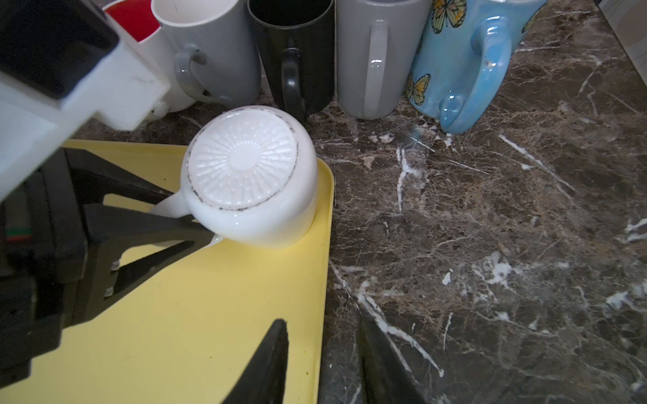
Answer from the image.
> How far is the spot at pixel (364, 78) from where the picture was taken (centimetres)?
Maybe 21.6 centimetres.
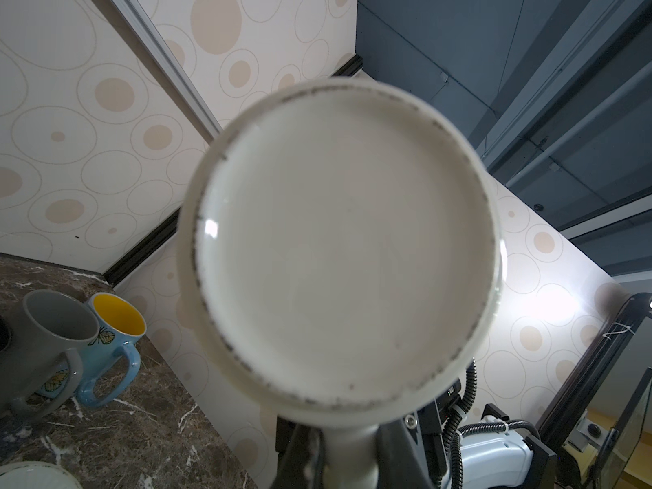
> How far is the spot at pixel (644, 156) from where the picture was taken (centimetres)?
Maybe 196.3 centimetres.
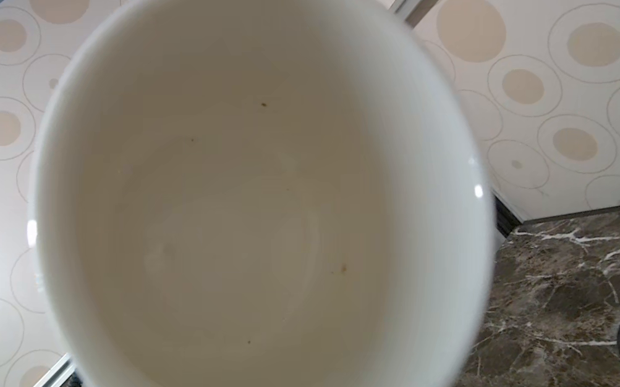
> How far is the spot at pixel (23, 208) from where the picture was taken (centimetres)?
Maybe 64.0 centimetres.
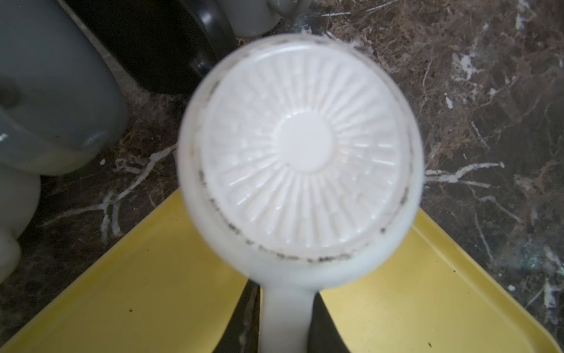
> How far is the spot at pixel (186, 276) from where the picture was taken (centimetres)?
Maybe 13.4 centimetres.
